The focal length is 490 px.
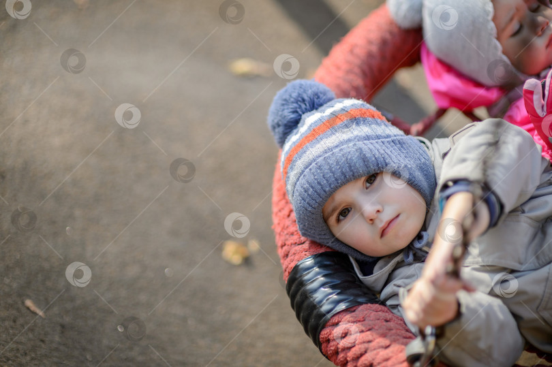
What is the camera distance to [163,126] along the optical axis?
3203 mm

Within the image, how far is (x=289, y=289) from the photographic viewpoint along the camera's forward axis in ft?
6.06

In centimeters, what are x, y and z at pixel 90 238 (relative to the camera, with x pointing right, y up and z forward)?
(-100, -30, 264)

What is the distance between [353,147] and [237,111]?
180cm

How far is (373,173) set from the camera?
1.68 meters

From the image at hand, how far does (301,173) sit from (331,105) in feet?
1.06

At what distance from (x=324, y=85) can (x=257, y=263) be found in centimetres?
119

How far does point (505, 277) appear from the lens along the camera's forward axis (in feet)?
4.94

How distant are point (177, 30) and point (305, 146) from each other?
7.78ft

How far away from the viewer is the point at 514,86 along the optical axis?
2.11m

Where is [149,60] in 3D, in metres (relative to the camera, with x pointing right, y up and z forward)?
(-0.90, 0.88, 3.49)

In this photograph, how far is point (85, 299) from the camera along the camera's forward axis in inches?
94.7

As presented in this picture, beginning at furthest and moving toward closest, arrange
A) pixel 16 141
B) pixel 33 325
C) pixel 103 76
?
pixel 103 76 → pixel 16 141 → pixel 33 325

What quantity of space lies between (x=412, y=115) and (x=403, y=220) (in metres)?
1.94

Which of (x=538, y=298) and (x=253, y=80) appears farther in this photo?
(x=253, y=80)

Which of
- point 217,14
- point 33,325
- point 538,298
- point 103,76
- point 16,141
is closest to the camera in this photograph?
point 538,298

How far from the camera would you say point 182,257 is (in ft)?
8.96

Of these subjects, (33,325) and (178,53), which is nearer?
(33,325)

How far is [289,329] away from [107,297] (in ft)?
3.09

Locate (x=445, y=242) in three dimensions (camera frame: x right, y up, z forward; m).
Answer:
(0.39, -0.13, 1.11)

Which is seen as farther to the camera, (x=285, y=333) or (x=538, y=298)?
(x=285, y=333)

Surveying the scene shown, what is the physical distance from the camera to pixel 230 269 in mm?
2736

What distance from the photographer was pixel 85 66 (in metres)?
3.26
